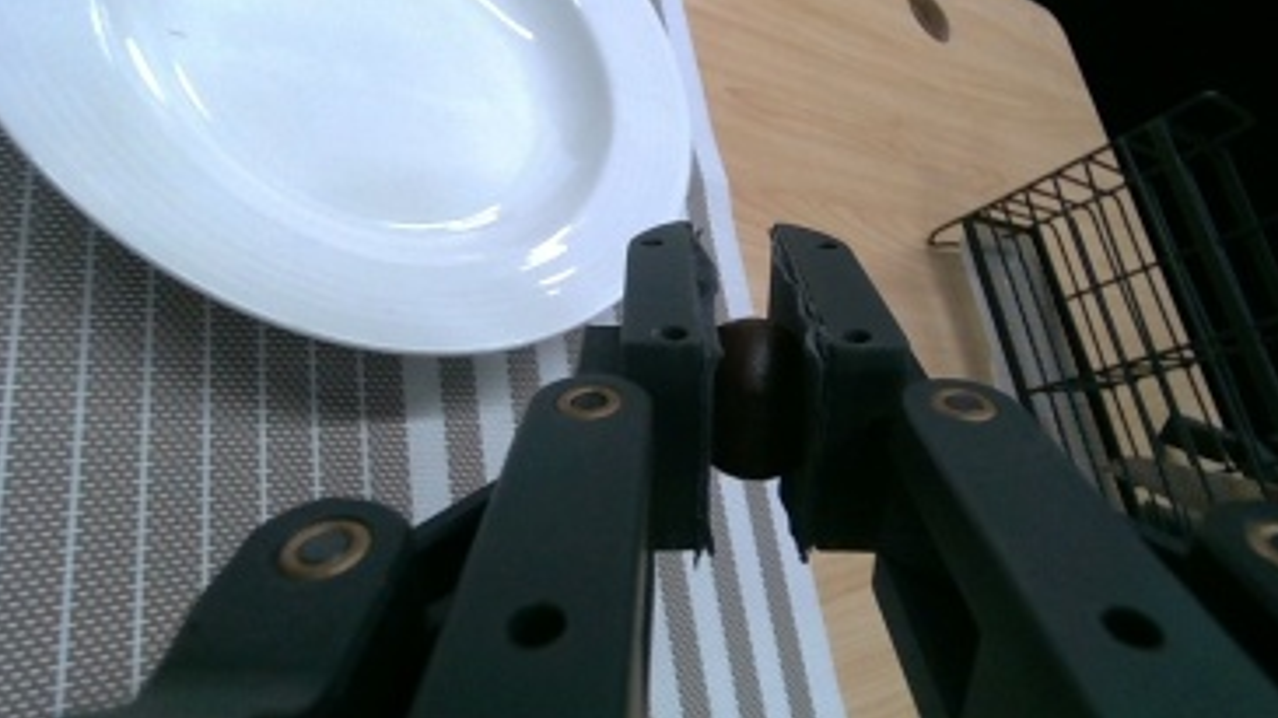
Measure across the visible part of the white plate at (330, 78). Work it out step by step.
Actual span: about 19.6 cm
Edges: (1, 117), (684, 117)
Span in the image = 684 - 1 = 683 px
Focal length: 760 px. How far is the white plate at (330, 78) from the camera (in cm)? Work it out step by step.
Depth = focal length * actual span / span in the image = 760 * 19.6 / 683 = 21.8 cm
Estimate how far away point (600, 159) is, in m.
0.270
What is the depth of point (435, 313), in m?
0.204
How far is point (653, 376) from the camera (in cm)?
8.3
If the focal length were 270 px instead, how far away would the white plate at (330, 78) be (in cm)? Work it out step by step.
Depth = focal length * actual span / span in the image = 270 * 19.6 / 683 = 7.7 cm
